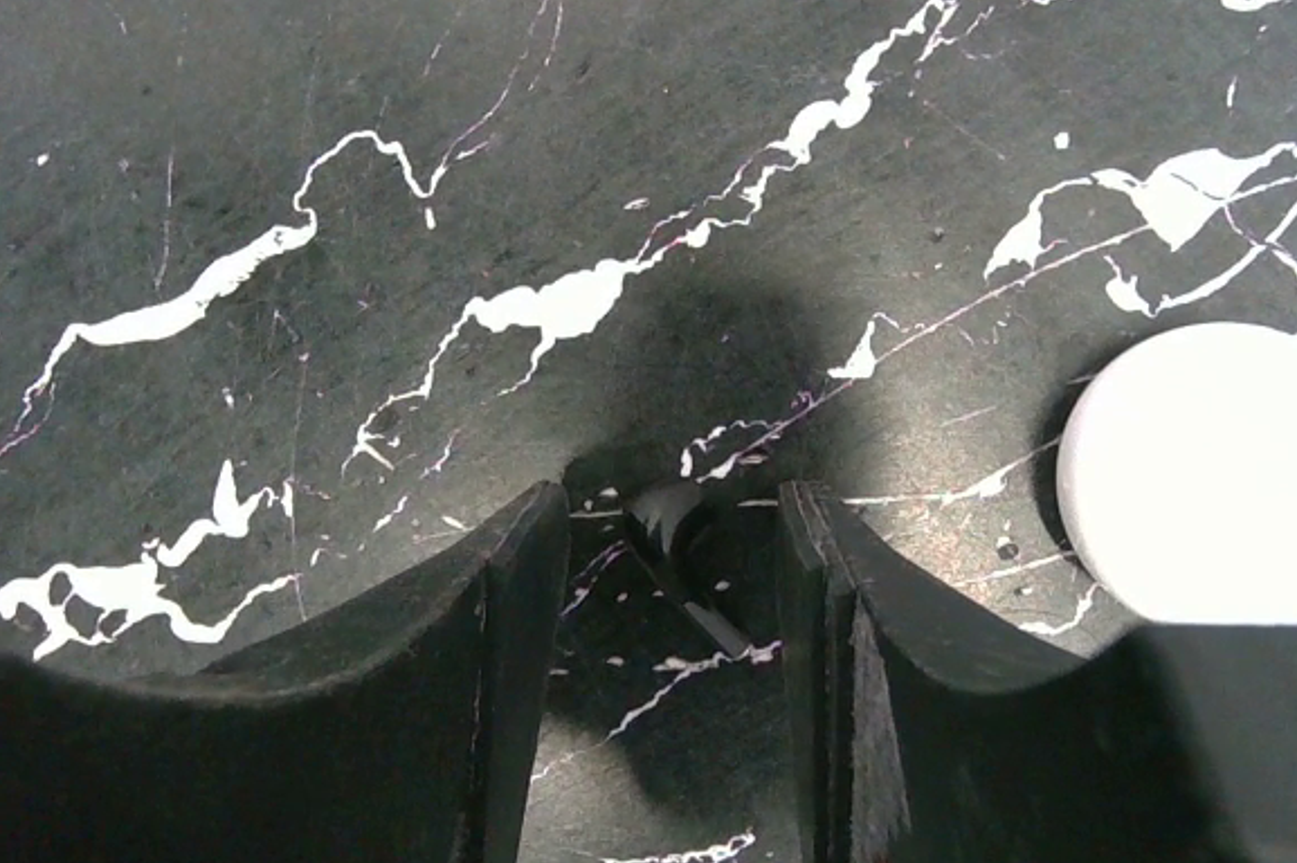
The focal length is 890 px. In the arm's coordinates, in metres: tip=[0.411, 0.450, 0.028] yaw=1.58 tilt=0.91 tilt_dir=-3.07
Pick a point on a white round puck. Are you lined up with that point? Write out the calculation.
White round puck: at (1228, 479)
Where the gripper would land if lowered straight down: (672, 495)
Gap right in the picture ≈ 0.086 m
Gap up in the picture ≈ 0.004 m
Picture right, in the arm's axes = (cos(yaw), sin(yaw)) = (cos(1.58), sin(1.58)) = (-0.009, 1.000)
Picture up, in the arm's axes = (-sin(yaw), cos(yaw)) = (-1.000, -0.009)
Move = gap right × picture right + gap up × picture up = 0.086 × (-0.009, 1.000) + 0.004 × (-1.000, -0.009) = (-0.005, 0.086) m
Goal = tip + move = (0.411, 0.450) + (-0.005, 0.086) = (0.406, 0.536) m
Distance to move = √((-0.005)² + 0.086²) = 0.086 m
Lined up (within 0.02 m)? 0.086 ≥ 0.02, so no
